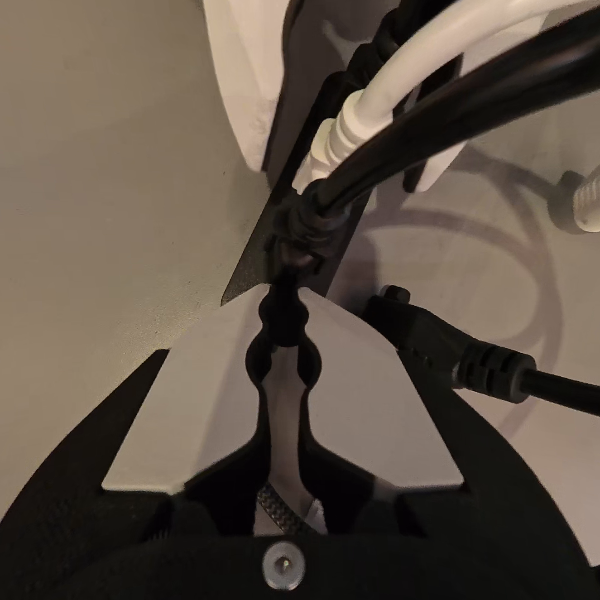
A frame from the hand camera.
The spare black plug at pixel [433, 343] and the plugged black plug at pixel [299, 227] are 69 millimetres apart.
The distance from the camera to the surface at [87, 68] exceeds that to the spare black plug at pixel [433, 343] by 35 millimetres.
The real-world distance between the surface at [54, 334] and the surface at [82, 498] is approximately 123 millimetres.
